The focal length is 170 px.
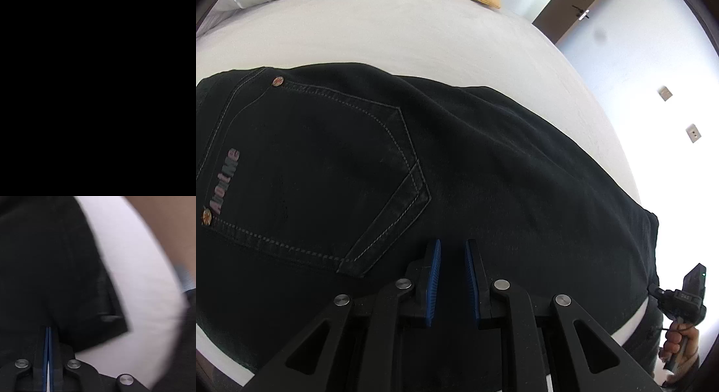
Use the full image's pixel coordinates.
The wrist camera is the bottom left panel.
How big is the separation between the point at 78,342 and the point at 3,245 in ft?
0.45

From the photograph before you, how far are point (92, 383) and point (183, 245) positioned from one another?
0.77 metres

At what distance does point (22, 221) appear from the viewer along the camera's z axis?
162 millimetres

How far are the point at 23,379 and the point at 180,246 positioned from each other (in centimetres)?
78.3

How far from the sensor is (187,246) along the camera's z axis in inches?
26.56

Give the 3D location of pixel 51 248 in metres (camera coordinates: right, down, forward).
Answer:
(-0.042, -0.043, 0.150)

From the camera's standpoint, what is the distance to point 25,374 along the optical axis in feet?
0.23

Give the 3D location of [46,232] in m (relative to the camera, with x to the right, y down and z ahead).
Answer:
(-0.048, -0.060, 0.153)

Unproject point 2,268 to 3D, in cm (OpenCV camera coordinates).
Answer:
(-10.6, -2.9, 16.7)

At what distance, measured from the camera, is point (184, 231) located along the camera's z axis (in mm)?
683

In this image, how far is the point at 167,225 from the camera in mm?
713

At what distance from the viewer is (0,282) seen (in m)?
0.17

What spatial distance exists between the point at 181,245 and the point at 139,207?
0.934ft

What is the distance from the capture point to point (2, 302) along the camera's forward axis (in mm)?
166

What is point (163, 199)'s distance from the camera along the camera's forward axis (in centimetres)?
72.6

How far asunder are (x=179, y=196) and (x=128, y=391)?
0.92m

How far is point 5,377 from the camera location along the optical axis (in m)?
0.06
